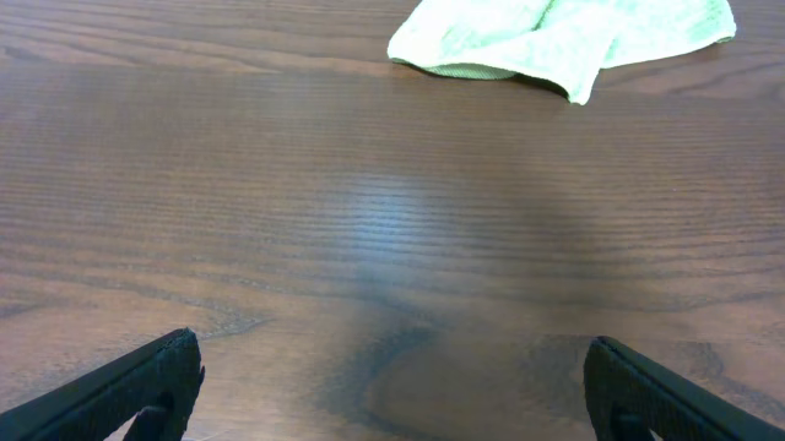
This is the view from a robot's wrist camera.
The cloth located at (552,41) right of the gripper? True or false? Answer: True
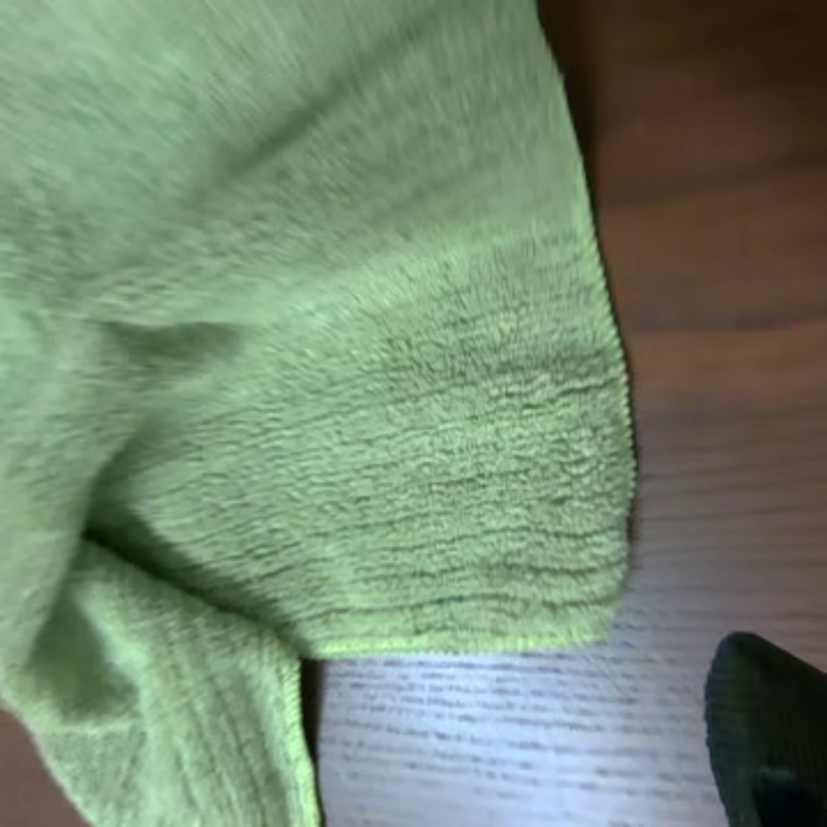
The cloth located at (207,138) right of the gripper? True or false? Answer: False
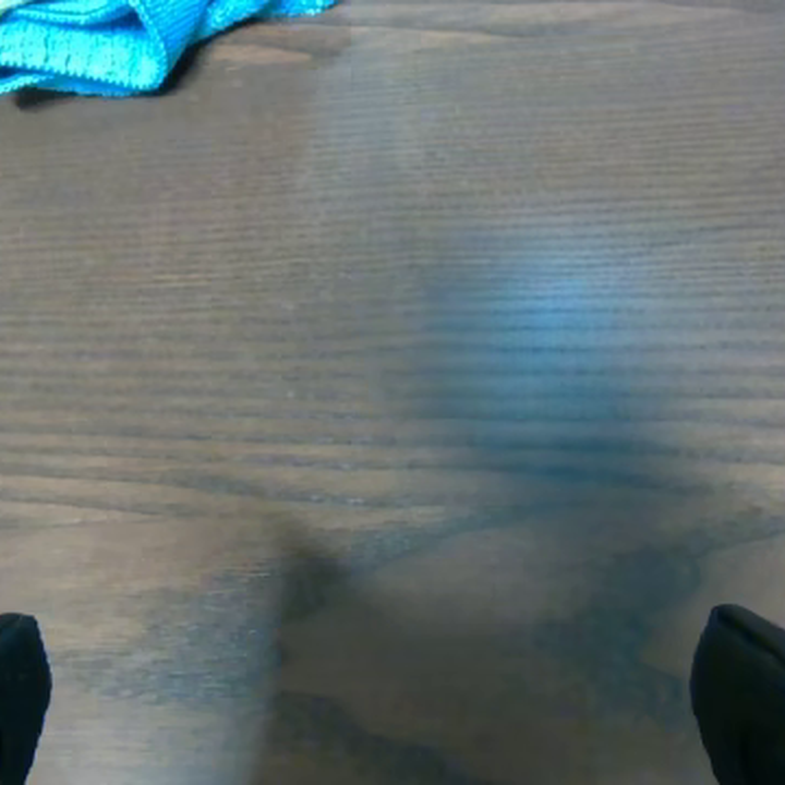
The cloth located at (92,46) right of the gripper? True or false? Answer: False
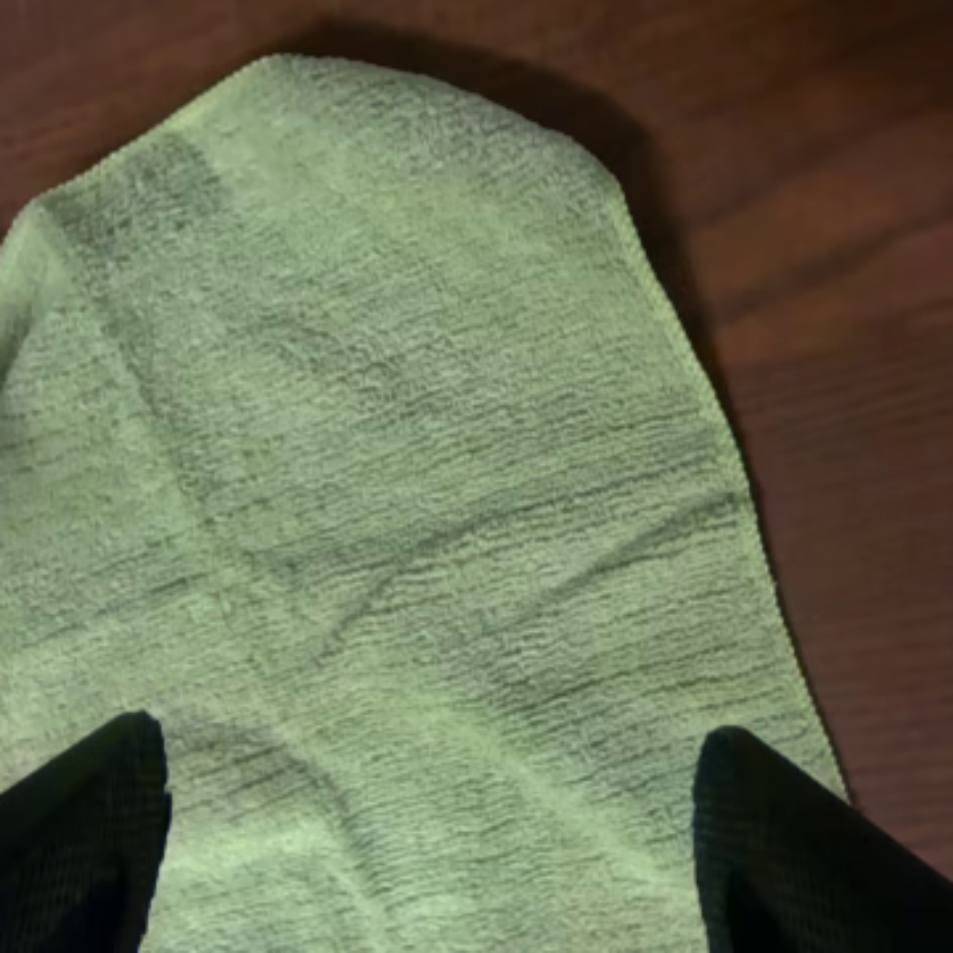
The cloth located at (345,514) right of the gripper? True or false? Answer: False
